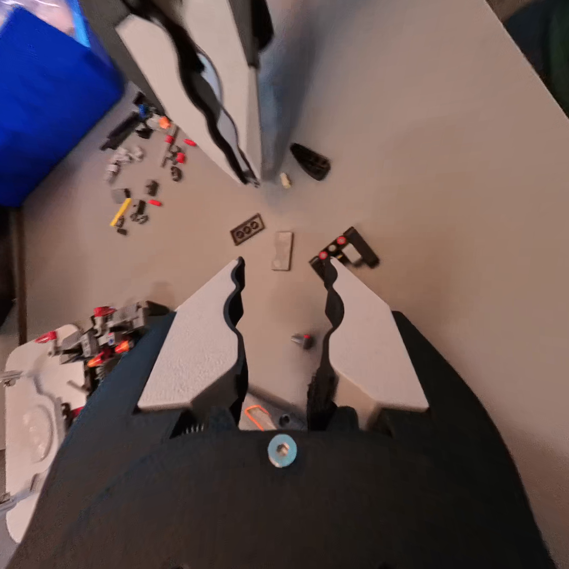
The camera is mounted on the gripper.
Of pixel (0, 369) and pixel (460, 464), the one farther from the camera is pixel (0, 369).
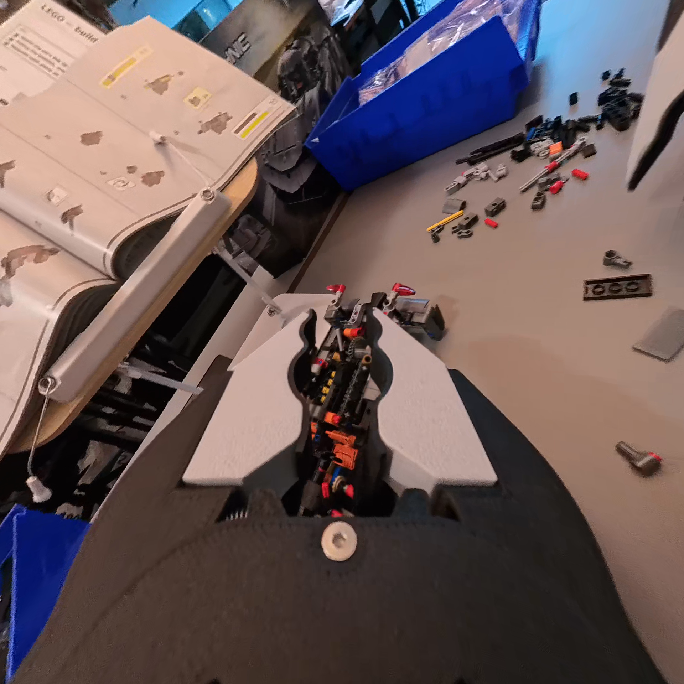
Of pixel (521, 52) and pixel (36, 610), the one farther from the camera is pixel (521, 52).
